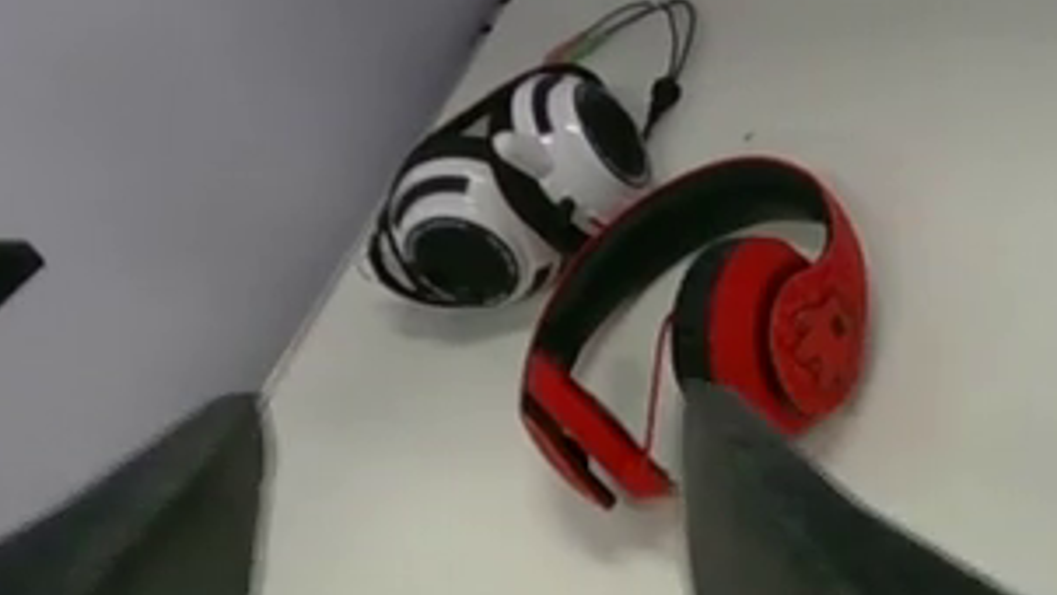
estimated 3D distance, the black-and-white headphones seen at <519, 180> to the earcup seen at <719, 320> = 18.9 centimetres
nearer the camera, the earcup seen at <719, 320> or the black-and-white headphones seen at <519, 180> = The earcup
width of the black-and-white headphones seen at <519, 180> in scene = 9.2 centimetres
